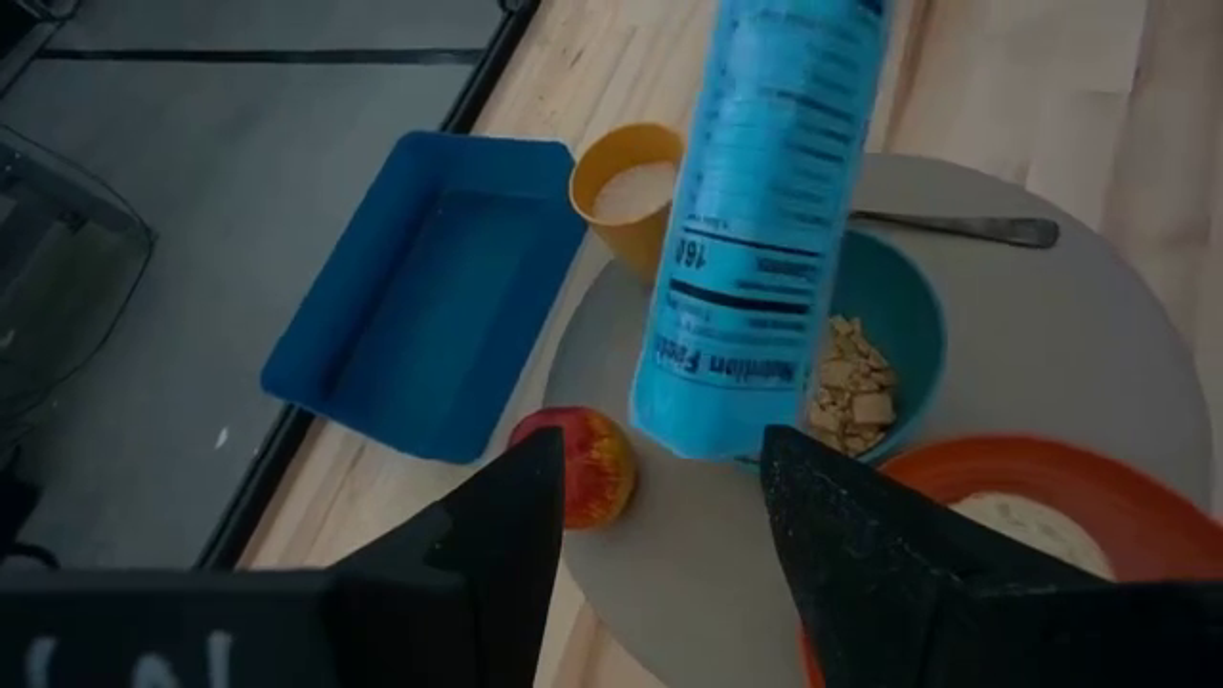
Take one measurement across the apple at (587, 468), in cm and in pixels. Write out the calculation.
Physical size ≈ 7.5 cm
Edges: (545, 407), (618, 514)
Size in the image = sqrt((618 - 545)^2 + (514 - 407)^2) = 130 px
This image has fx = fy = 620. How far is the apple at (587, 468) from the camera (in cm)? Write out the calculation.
Distance = focal length * physical size / size in the image = 620 * 7.5 / 130 = 35.8 cm
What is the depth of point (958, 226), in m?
0.401
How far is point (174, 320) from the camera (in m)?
2.134
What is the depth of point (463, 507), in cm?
7.3
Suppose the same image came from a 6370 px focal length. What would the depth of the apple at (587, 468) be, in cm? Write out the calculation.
Distance = focal length * physical size / size in the image = 6370 * 7.5 / 130 = 367.5 cm
